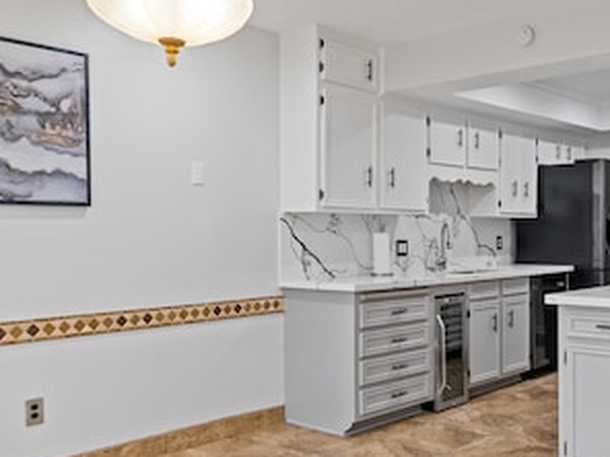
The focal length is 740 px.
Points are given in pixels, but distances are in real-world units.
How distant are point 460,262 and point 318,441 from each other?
230 cm

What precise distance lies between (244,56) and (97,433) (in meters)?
2.23

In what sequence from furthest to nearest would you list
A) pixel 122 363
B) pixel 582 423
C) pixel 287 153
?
pixel 287 153
pixel 122 363
pixel 582 423

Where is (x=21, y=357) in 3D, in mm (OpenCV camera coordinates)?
(-1270, 593, 3605)

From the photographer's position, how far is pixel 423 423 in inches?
177

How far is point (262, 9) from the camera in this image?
13.7 ft

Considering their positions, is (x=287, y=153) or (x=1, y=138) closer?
(x=1, y=138)

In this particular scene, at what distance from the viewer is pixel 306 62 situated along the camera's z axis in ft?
14.9

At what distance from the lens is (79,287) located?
3795mm

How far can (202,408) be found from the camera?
4.27m

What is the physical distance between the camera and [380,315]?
4.36 metres

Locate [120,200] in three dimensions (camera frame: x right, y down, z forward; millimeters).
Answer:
(-911, -137, 3937)

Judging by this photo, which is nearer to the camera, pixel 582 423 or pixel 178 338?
pixel 582 423

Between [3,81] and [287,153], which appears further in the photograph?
[287,153]

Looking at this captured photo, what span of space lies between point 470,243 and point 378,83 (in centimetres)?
185

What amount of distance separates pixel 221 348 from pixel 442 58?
218 cm

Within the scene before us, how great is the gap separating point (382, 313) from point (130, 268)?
1.43 meters

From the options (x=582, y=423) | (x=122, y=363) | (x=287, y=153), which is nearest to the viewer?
(x=582, y=423)

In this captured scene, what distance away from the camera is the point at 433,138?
17.5ft

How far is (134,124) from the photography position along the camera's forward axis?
4.00m

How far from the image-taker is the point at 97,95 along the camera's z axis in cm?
387

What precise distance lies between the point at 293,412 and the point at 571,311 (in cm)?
204

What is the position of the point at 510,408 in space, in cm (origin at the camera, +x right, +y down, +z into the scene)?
(136, 120, 474)
